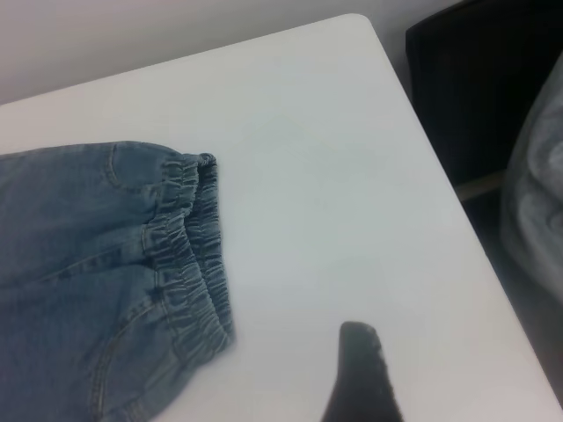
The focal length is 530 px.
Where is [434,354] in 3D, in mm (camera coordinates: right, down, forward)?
(121, 108, 416)

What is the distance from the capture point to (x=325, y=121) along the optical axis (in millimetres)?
573

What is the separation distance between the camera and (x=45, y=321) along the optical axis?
49.0cm

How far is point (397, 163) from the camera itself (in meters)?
0.53

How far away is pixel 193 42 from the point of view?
2.284ft

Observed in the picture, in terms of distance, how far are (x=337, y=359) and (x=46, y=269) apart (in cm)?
29.7

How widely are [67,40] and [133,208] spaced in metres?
0.26

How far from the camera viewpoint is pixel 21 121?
0.66 metres

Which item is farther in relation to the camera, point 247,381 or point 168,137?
point 168,137

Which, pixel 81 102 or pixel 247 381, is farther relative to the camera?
pixel 81 102

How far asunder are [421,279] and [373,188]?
0.342 feet

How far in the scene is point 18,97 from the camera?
716 mm

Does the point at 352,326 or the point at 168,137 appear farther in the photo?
the point at 168,137

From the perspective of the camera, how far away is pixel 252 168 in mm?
555

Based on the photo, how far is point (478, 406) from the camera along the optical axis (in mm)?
390

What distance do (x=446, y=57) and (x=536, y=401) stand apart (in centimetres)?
46.6

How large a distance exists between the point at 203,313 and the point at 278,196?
0.14 metres

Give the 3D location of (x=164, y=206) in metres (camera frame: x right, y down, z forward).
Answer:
(-0.113, -0.010, 0.542)

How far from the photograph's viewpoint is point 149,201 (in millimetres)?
549

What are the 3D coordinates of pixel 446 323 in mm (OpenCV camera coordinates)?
(135, 86, 428)
